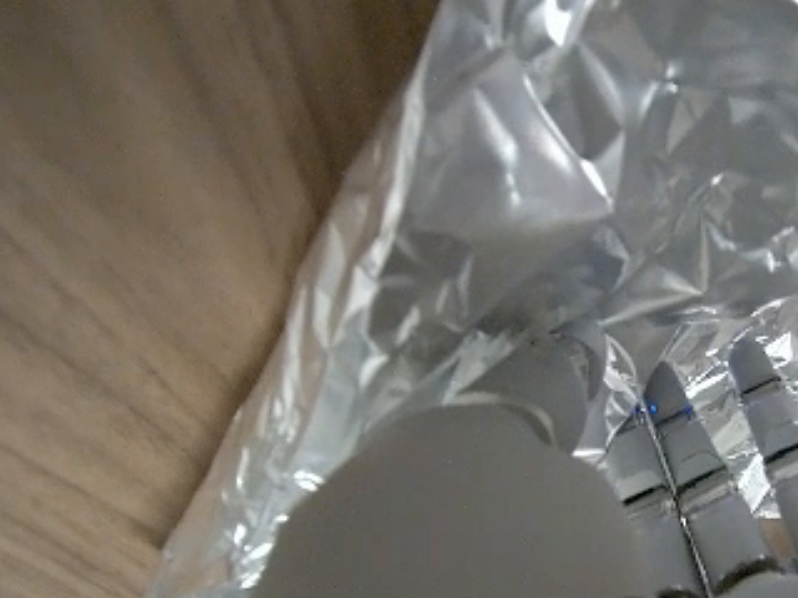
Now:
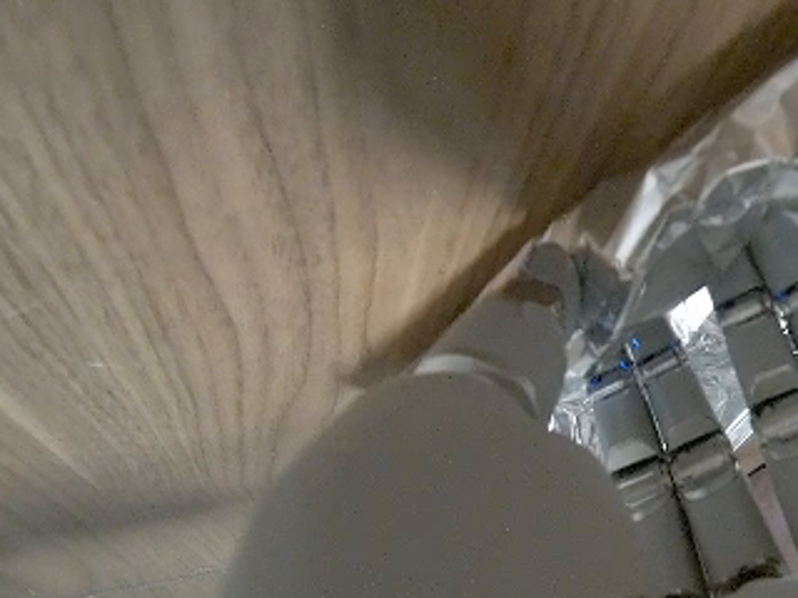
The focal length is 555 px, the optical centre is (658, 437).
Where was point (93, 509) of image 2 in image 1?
out of view
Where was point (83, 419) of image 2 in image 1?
out of view
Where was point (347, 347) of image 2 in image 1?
hidden
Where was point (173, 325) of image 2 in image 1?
[85, 549]
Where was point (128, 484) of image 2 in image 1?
out of view
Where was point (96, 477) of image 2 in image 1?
out of view
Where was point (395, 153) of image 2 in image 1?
[165, 269]
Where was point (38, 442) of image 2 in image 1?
out of view
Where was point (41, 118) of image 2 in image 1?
out of view
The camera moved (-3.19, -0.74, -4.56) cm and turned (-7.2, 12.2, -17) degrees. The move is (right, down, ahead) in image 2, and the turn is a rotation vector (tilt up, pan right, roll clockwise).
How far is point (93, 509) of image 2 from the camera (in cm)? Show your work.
Match in image 1: out of view, so can't triangulate
Depth: about 23.8 cm
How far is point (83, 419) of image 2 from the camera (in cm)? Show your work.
Match in image 1: out of view, so can't triangulate
Depth: about 17.3 cm
